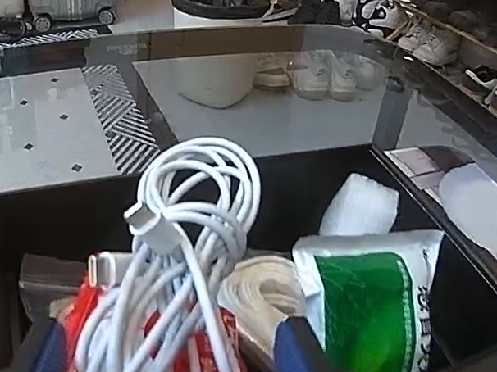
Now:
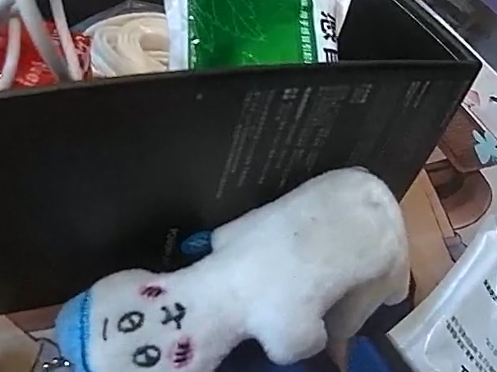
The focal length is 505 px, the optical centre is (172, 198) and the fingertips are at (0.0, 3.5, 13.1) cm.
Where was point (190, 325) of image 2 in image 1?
out of view
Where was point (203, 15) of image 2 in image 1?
[336, 319]
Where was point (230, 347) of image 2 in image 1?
out of view
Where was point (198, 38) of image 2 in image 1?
[332, 337]
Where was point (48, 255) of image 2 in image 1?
out of view
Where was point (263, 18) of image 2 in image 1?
[376, 304]
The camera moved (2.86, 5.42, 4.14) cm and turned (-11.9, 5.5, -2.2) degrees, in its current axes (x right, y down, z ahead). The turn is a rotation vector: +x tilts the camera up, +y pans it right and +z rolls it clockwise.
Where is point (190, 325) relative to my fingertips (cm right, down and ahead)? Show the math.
Match in image 1: out of view, so can't triangulate
Estimated depth: about 10.7 cm
Right of the camera = (x - centre x) * depth / focal length = (190 - 172) * 10.7 / 505 = 0.4 cm
Down from the camera = (y - centre y) * depth / focal length = (325 - 198) * 10.7 / 505 = 2.7 cm
Offset = (right, down, depth) - fingertips = (0.4, 2.7, 10.7) - (0.0, 3.5, 13.1) = (0.4, -0.8, -2.4) cm
Would closing now pinch that exact spot? maybe
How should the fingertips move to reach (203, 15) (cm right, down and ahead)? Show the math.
Match in image 1: (336, 319)
Lens distortion: too large to triangulate
Estimated depth: about 12.2 cm
Right of the camera: about 0.8 cm
Down from the camera: about -4.6 cm
Offset = (right, down, depth) - fingertips = (0.8, -4.6, 12.2) - (0.0, 3.5, 13.1) = (0.8, -8.1, -0.9) cm
Would closing now pinch that exact spot? no
